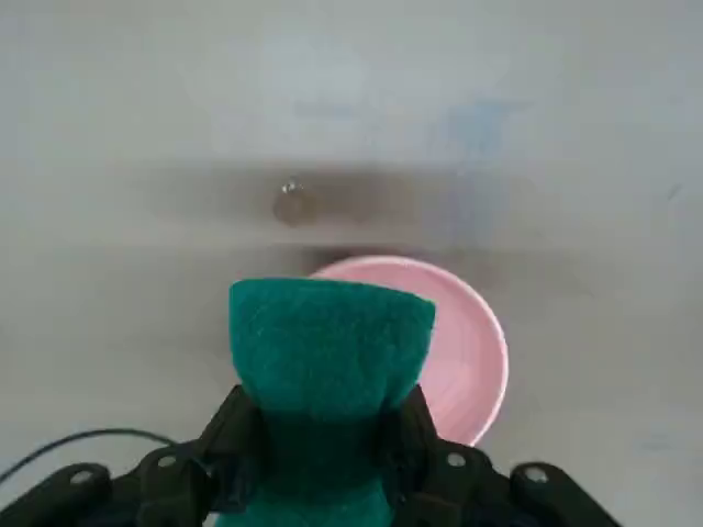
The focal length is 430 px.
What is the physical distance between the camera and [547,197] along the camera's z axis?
9.74 inches

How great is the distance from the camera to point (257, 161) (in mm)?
237

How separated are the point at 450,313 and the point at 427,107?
11.4cm

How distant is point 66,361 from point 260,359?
0.220 metres

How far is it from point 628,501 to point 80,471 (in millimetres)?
373

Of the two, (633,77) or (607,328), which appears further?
(607,328)

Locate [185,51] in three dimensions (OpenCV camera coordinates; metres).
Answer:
(-0.088, -0.113, 0.219)

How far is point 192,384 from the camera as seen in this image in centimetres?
27.7

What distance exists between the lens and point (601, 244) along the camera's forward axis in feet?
0.843

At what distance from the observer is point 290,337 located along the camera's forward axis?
12.1 centimetres

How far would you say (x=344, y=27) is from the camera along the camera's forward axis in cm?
21.8

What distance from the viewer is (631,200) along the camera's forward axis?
0.819 ft

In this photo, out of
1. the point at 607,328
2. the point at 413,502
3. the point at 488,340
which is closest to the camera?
the point at 413,502

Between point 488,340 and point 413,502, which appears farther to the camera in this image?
point 488,340

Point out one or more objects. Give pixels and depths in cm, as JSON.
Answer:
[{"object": "sponge", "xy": [330, 340], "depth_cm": 12.1}]

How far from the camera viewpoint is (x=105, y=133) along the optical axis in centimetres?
23.0

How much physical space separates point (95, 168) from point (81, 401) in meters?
0.155

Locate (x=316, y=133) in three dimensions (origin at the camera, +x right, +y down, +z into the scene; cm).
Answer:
(-2.1, -7.4, 23.3)
